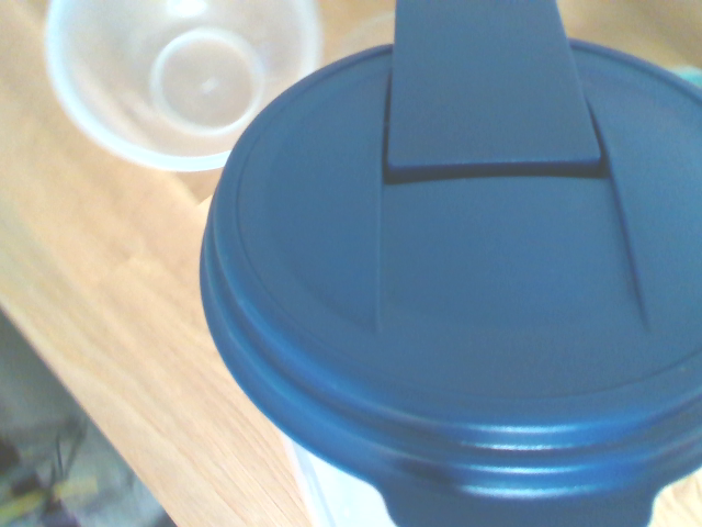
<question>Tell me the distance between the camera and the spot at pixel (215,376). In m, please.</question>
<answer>0.459 m</answer>
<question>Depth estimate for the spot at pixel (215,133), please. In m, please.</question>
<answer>0.471 m</answer>
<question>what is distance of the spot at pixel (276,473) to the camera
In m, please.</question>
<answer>0.457 m</answer>
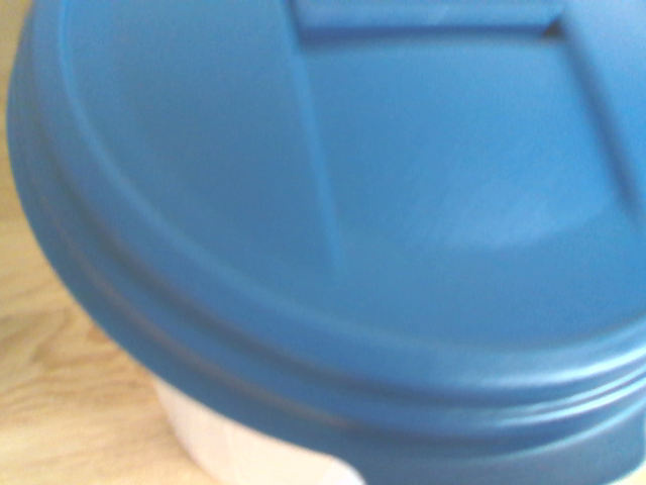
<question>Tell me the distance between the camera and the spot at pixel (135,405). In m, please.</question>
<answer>0.265 m</answer>
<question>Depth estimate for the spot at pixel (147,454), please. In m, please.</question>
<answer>0.258 m</answer>
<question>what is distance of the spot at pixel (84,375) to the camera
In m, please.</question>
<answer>0.266 m</answer>
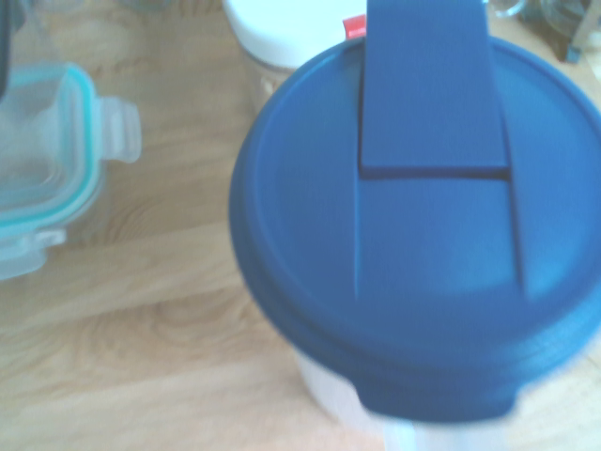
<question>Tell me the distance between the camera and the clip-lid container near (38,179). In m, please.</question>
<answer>0.347 m</answer>
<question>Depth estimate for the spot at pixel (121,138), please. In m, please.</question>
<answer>0.374 m</answer>
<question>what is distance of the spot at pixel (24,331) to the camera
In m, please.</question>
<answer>0.369 m</answer>
